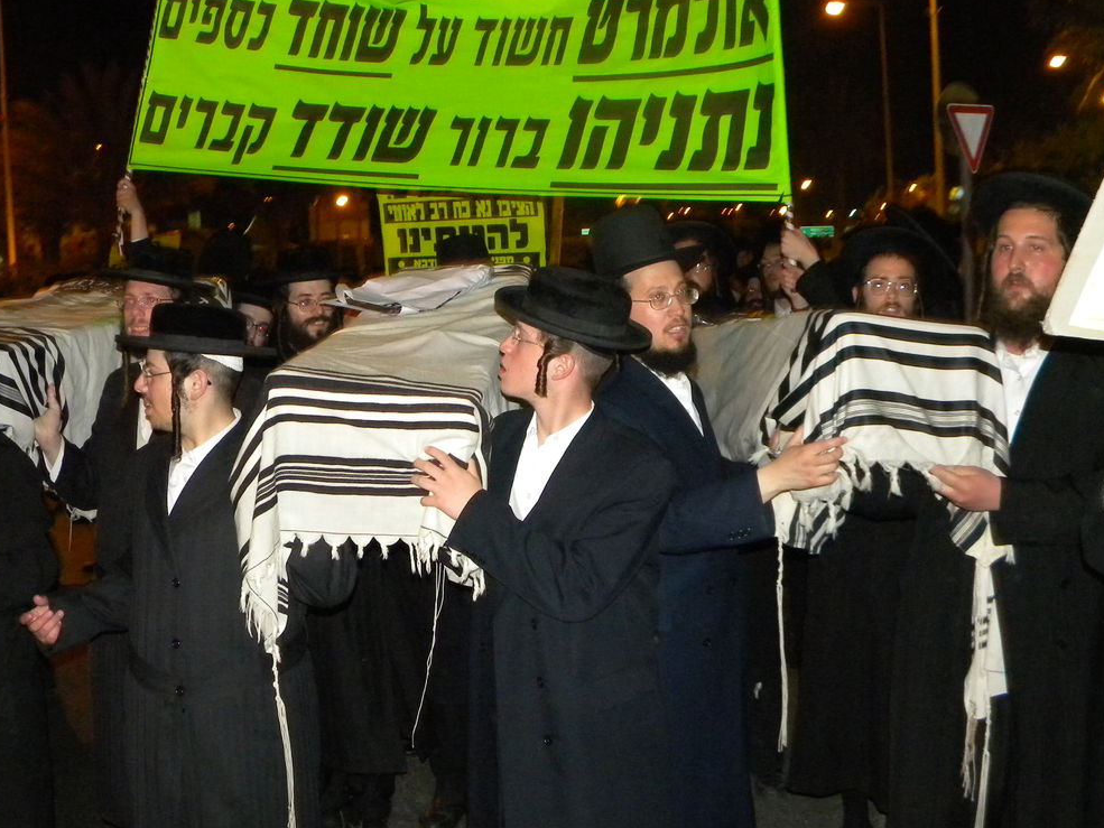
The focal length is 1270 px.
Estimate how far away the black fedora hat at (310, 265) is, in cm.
402.0
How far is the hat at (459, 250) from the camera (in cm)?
500.0
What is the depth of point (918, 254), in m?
3.350
